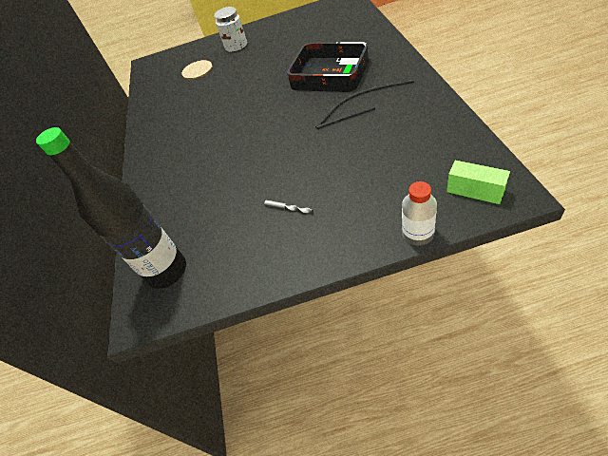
**Question:** How far from the camera would you say the point at (x=223, y=167) is (cm)?
**Answer:** 84.3 centimetres

**Question:** Tell me which of the bottle at (x=117, y=215) and the point at (x=236, y=446) sits nearer to the lens.
**Answer:** the bottle at (x=117, y=215)

**Question:** the depth at the point at (x=331, y=51) (cm)?
**Answer:** 100.8 centimetres

**Question:** What distance separates the block at (x=477, y=181) from the camera (cm)?
**Answer:** 63.7 centimetres

**Question:** In this image, which is closer: the point at (x=327, y=69) or the point at (x=91, y=336)?
**Answer:** the point at (x=91, y=336)

